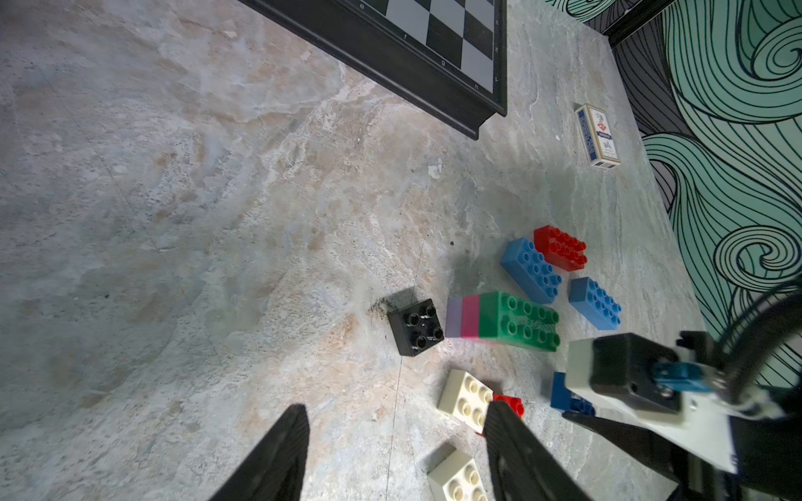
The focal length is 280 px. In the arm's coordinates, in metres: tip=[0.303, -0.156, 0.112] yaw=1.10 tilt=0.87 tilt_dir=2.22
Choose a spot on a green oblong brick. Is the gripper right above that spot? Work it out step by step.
Green oblong brick: at (518, 320)
Spot straight below the gripper: (322, 381)
Gap right in the picture ≈ 0.129 m
Gap up in the picture ≈ 0.036 m
Picture right, in the arm's axes = (cos(yaw), sin(yaw)) = (cos(1.10), sin(1.10)) = (0.454, 0.891)
Picture up, in the arm's axes = (-sin(yaw), cos(yaw)) = (-0.891, 0.454)
Move = gap right × picture right + gap up × picture up = 0.129 × (0.454, 0.891) + 0.036 × (-0.891, 0.454) = (0.026, 0.131) m
Target = tip + move = (0.303, -0.156) + (0.026, 0.131) = (0.329, -0.025) m
Distance to move = √(0.026² + 0.131²) = 0.134 m
Lined up (within 0.02 m)? 0.134 ≥ 0.02, so no
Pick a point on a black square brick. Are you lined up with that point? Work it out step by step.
Black square brick: at (417, 327)
Spot straight below the gripper: (322, 381)
Gap right in the picture ≈ 0.063 m
Gap up in the picture ≈ 0.033 m
Picture right, in the arm's axes = (cos(yaw), sin(yaw)) = (cos(1.10), sin(1.10)) = (0.454, 0.891)
Picture up, in the arm's axes = (-sin(yaw), cos(yaw)) = (-0.891, 0.454)
Move = gap right × picture right + gap up × picture up = 0.063 × (0.454, 0.891) + 0.033 × (-0.891, 0.454) = (-0.001, 0.071) m
Target = tip + move = (0.303, -0.156) + (-0.001, 0.071) = (0.302, -0.085) m
Distance to move = √((-0.001)² + 0.071²) = 0.071 m
Lined up (within 0.02 m)? 0.071 ≥ 0.02, so no
